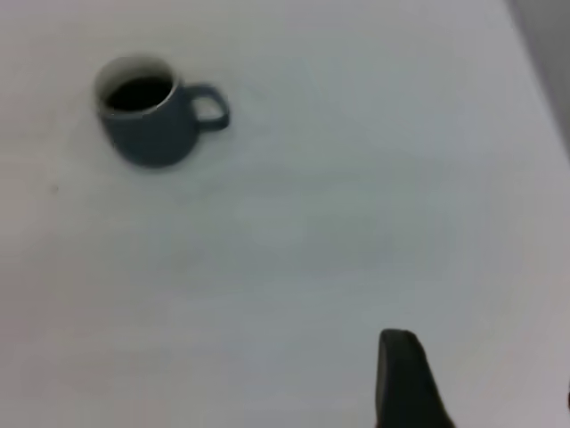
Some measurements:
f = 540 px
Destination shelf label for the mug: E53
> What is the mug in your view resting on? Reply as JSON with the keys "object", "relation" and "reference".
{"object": "mug", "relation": "on", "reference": "pale, whitish flat surface"}
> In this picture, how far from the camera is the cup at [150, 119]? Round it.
45cm
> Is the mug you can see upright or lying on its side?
Upright
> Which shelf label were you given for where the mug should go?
E53
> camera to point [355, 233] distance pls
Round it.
47cm
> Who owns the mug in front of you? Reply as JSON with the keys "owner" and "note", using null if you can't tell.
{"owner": null, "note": "The photo doesn't show who owns the mug, so I can't tell."}
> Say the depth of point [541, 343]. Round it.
42cm
